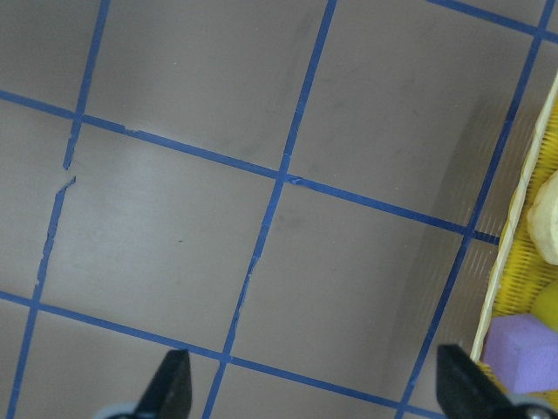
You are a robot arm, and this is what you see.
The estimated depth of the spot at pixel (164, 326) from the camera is 0.498 m.
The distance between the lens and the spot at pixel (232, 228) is 0.482 m.
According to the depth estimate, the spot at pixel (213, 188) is 0.475 m from the camera.
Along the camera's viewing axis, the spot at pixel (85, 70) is 0.456 m out.
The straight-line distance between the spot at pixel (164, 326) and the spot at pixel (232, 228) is 0.150 m.
